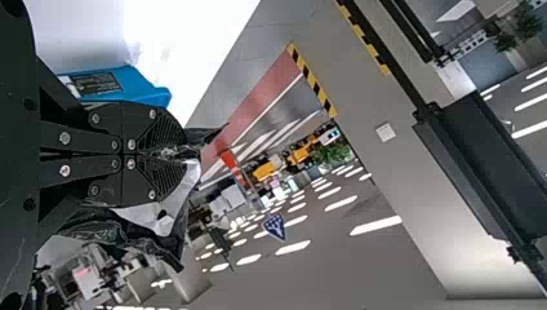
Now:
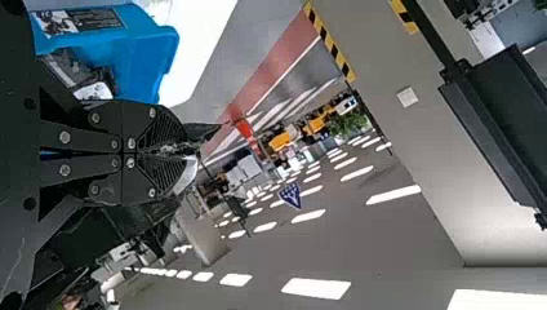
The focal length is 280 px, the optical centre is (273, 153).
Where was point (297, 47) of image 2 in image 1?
[281, 82]
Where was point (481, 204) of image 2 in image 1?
[459, 236]
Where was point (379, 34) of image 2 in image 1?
[358, 74]
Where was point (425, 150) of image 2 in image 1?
[404, 183]
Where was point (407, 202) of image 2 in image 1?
[389, 232]
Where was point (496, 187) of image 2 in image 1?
[471, 219]
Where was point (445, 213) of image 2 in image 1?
[426, 245]
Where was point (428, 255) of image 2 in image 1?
[412, 287]
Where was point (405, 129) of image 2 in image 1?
[385, 163]
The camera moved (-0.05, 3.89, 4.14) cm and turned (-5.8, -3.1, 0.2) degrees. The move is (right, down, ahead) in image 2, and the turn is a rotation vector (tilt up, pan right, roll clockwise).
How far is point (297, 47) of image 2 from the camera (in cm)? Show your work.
Match in image 1: (281, 82)
Lens distortion: small
Without the rotation = (281, 82) rotated by (5.8, 3.1, -0.2) degrees = (296, 51)
Parallax in y = 51 - 47 = 4 px, too small to triangulate
Depth: about 338.5 cm
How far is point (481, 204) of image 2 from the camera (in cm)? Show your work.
Match in image 1: (459, 236)
Lens distortion: small
Without the rotation = (459, 236) rotated by (5.8, 3.1, -0.2) degrees = (477, 208)
Parallax in x = 477 - 481 = -4 px, too small to triangulate
Depth: about 213.5 cm
